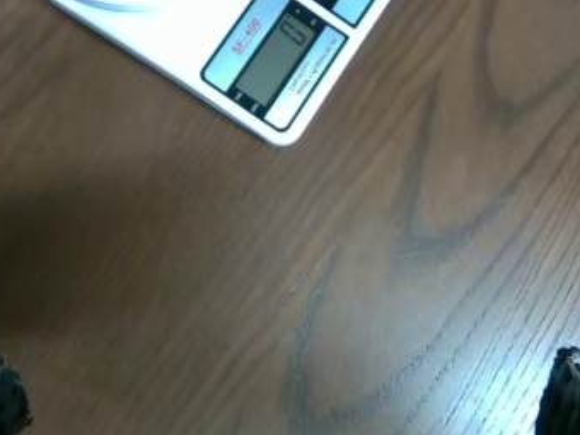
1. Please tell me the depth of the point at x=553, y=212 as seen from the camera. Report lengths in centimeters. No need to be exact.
Around 31cm.
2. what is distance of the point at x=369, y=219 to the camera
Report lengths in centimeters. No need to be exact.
Around 31cm.
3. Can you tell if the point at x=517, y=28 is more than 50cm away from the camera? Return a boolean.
False
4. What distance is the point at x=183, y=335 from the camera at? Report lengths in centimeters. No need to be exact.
Around 29cm.
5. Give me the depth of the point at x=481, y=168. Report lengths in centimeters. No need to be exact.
Around 31cm.
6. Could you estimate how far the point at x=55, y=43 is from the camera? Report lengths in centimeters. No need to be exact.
Around 31cm.
